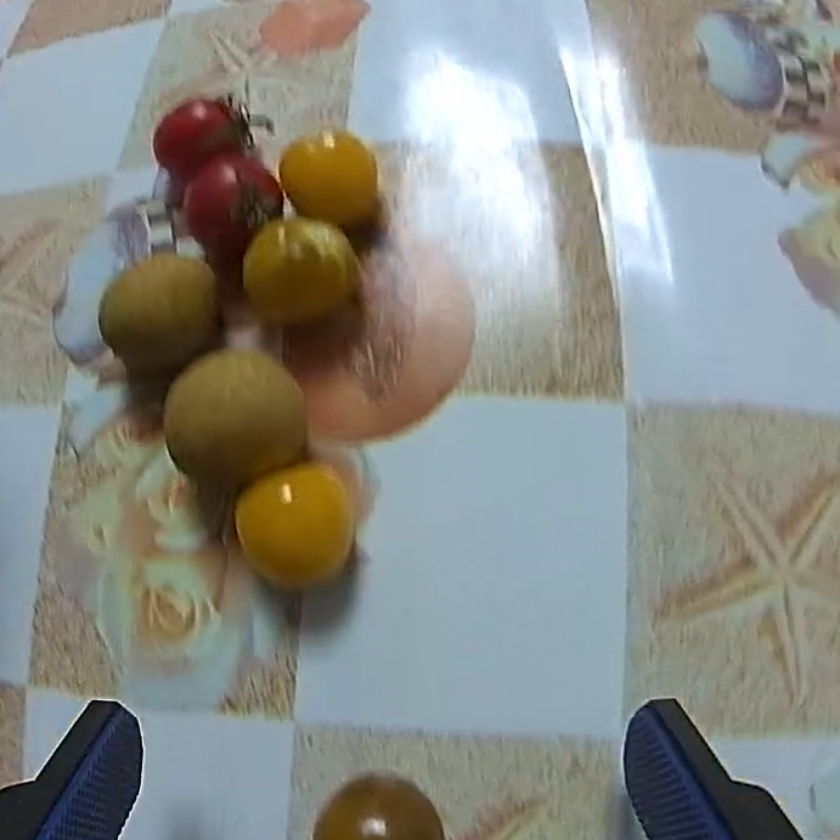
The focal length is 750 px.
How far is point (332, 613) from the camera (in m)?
0.146
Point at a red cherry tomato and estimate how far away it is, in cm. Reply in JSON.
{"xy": [232, 193], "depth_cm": 14.7}
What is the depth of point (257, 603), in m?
0.149
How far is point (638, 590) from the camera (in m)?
0.137
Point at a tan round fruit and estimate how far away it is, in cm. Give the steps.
Position in the image: (232, 413)
Edge pixels: (167, 448), (298, 386)
Apparent size = √((298 − 167)² + (448 − 386)²) = 145 px
Actual size ≈ 2.8 cm
Distance = focal length × actual size / apparent size = 750 × 2.8 / 145 = 14.5 cm
